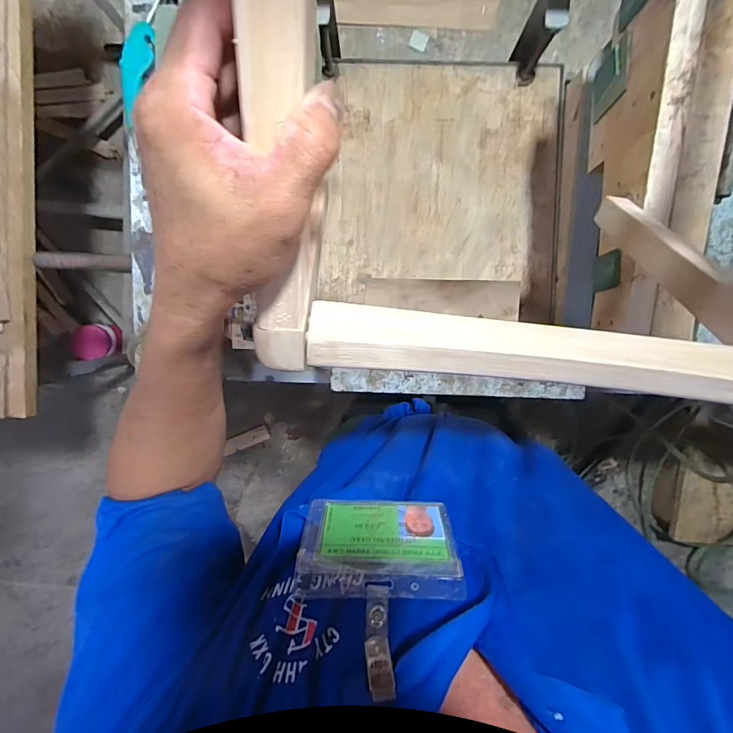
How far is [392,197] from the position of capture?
107.1cm

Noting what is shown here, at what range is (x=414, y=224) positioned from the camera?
3.491 feet

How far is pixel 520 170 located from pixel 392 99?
1.259 ft

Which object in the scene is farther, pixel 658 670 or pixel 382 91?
pixel 382 91

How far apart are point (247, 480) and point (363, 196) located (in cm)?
105.8

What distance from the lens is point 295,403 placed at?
1452mm

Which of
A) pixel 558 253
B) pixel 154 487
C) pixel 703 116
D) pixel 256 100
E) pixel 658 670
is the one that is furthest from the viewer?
pixel 558 253

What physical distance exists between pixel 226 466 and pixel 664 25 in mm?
1551

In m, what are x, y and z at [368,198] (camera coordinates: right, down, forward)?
(0.006, -0.440, 1.074)

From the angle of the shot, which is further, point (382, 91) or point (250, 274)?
point (382, 91)

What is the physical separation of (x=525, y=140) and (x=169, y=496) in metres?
1.163

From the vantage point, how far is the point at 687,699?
0.632ft

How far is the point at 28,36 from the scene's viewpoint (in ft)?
2.175

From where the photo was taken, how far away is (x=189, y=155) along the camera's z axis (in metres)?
0.175

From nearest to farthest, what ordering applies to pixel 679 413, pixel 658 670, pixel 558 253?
pixel 658 670 < pixel 558 253 < pixel 679 413

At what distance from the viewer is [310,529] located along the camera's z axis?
0.281 metres

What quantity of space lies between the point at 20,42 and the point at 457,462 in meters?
0.924

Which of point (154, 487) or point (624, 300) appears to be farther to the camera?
point (624, 300)

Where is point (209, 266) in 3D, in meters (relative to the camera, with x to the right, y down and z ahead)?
(-0.075, -0.048, 0.195)

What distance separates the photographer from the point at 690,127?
21.86 inches

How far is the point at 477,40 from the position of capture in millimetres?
1357

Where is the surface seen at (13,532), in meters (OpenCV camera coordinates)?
(-1.402, 0.661, 1.624)

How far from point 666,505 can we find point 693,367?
4.707 feet
